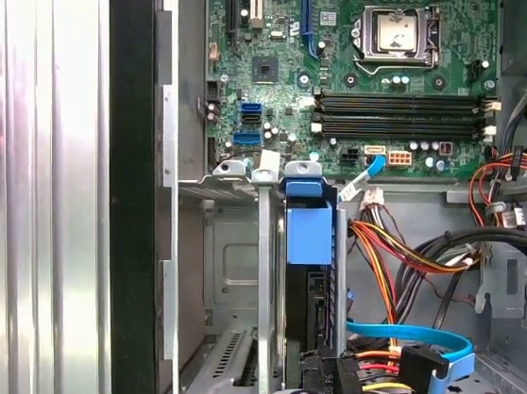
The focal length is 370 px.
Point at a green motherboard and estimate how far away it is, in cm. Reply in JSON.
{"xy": [360, 59], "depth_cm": 31.3}
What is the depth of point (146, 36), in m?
0.156
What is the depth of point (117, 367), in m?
0.159
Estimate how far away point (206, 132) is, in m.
0.316
